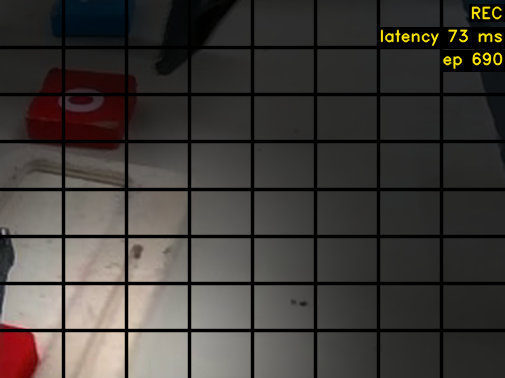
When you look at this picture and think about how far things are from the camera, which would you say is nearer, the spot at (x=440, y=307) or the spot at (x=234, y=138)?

the spot at (x=440, y=307)

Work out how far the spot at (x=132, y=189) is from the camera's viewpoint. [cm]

about 21.2 cm

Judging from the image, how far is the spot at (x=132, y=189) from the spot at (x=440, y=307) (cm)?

about 9.0 cm

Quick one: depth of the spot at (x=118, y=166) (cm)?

about 21.9 cm

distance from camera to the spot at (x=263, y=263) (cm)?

about 19.4 cm

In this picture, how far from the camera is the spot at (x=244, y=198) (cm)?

about 21.4 cm

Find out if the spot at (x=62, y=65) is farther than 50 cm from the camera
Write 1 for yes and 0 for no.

0

